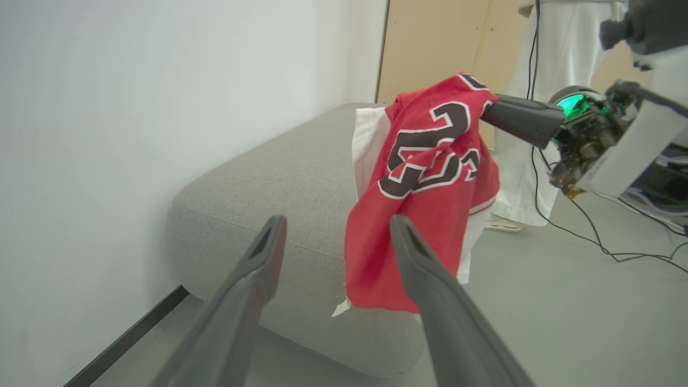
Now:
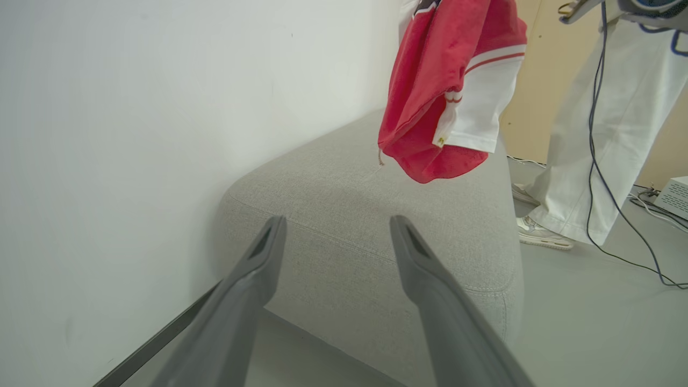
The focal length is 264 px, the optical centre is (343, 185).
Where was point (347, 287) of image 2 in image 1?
[287, 281]
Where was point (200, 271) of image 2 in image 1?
[156, 277]
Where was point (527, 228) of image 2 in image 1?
hidden
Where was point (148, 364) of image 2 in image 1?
[109, 370]
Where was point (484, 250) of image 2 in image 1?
hidden
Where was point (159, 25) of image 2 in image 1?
[89, 43]
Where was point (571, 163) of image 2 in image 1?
[509, 150]
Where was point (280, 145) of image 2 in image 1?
[232, 149]
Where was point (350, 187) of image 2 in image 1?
[291, 188]
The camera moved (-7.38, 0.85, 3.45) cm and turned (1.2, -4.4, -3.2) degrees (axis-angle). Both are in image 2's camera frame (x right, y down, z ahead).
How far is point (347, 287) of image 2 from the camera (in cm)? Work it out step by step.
Match in image 1: (287, 281)
Lens distortion: small
With the camera's turn undone = (287, 281) rotated by (-1.2, 4.4, 3.2) degrees = (302, 283)
Shift in x = 302 - 347 = -45 px
Pixels from centre = 302 - 343 = -41 px
Depth = (focal length * move right - pixels from centre * move ahead) / shift = (264 * (-7.38) - (-41) * 3.45) / (-45) = (-1948.32 - (-141.45)) / (-45) = -1806.87 / (-45) = 40.2 cm
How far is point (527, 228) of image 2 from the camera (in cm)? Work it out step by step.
Match in image 1: hidden, so can't triangulate
Depth ~ 100.4 cm
